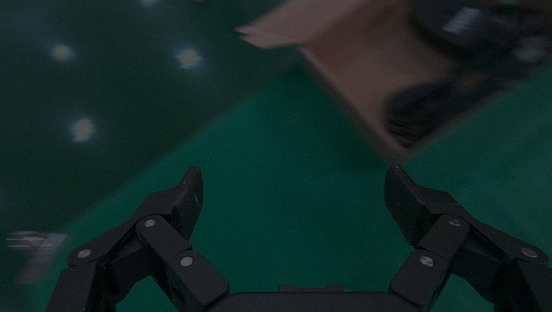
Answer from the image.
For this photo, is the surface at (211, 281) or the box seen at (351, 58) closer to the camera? The surface at (211, 281).
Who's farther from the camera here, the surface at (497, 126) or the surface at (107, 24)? The surface at (107, 24).
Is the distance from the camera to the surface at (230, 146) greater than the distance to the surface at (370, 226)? Yep.
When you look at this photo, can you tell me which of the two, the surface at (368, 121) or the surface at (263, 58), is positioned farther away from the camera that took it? The surface at (263, 58).
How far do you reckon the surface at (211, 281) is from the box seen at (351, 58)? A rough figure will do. Approximately 0.36 m.
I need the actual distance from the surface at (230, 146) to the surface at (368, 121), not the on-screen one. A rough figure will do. Approximately 0.18 m.
